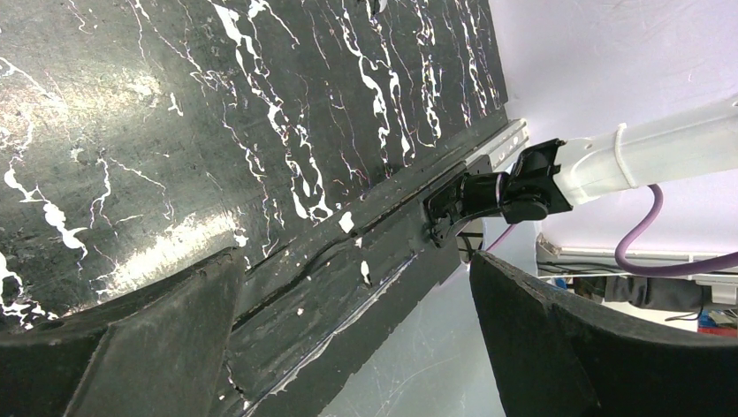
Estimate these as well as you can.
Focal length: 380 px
Query: Need depth of point x=57, y=204 from the camera. (Unit: meters) Answer in JSON.
Result: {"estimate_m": 0.210}
Query: Need depth of point x=315, y=90 from the camera. (Unit: meters) Answer in JSON.
Result: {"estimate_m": 0.359}
Query: Need depth of point x=210, y=57 from the camera. (Unit: meters) Answer in JSON.
Result: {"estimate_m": 0.282}
Query: Need depth of point x=550, y=183 from the camera. (Unit: meters) Answer in JSON.
Result: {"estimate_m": 0.435}
Query: Need depth of point x=328, y=109 from the camera. (Unit: meters) Answer in JSON.
Result: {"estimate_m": 0.370}
Query: Need depth of point x=463, y=215 from the camera. (Unit: meters) Answer in JSON.
Result: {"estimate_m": 0.537}
